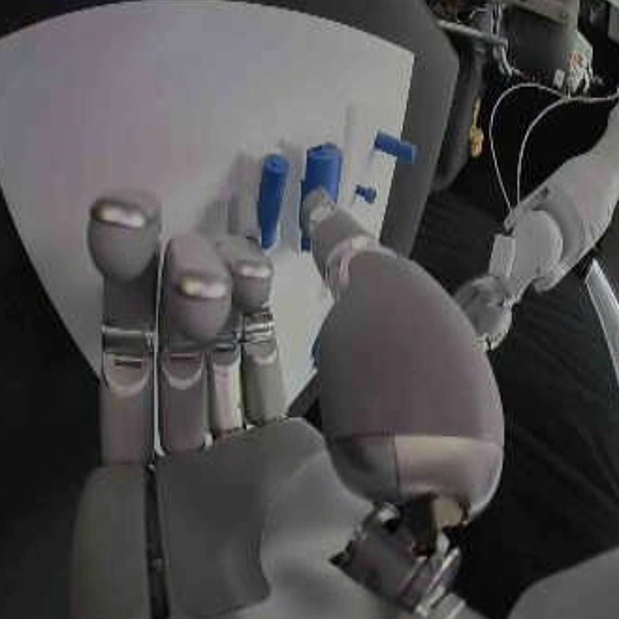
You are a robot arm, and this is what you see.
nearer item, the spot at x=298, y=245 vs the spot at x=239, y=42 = The spot at x=239, y=42.
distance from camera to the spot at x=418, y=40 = 24.2cm.
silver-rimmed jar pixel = Not found.
